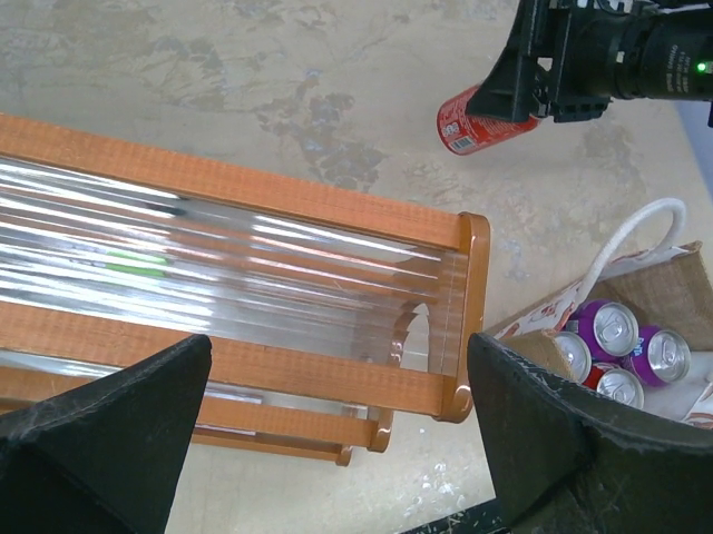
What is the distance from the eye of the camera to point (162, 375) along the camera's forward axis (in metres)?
0.116

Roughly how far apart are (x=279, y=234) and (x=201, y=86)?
0.401 meters

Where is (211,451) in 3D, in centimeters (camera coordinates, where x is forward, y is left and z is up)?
(45.1, 15.8, -18.9)

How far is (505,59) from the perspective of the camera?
0.370 m

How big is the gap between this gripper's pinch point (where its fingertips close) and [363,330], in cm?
7.6

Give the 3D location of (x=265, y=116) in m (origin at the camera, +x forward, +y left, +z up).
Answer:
(0.534, 0.119, 0.191)

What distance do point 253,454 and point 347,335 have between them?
0.307 m

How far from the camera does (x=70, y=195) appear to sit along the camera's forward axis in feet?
0.672

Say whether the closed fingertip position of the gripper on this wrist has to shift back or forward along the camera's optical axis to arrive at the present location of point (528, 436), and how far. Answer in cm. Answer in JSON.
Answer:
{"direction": "back", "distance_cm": 5.9}

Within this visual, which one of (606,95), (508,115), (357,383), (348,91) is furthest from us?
(348,91)

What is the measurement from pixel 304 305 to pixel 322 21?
500mm

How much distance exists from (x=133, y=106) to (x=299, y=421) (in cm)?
42.1

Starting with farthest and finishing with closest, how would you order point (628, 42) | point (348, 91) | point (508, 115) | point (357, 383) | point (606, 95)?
point (348, 91)
point (508, 115)
point (606, 95)
point (628, 42)
point (357, 383)

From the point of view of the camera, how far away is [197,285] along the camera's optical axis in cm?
21.3

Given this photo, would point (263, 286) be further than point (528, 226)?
No

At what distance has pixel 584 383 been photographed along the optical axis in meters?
0.424

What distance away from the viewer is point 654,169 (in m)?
0.634

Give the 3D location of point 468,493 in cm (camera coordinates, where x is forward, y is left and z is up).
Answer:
(49.3, -12.2, -25.6)

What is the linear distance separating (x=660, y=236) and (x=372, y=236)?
57.3 centimetres

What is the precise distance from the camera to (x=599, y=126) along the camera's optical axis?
0.629 m

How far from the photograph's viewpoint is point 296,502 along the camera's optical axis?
457 millimetres

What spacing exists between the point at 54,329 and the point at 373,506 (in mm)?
398

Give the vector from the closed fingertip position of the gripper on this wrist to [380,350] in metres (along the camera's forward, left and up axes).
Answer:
(0.075, -0.018, -0.016)

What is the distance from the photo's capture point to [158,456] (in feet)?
0.370

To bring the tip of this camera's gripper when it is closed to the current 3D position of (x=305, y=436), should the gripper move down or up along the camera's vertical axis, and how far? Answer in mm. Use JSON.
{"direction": "down", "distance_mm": 98}

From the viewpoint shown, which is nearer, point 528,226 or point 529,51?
point 529,51

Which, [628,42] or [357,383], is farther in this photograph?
[628,42]
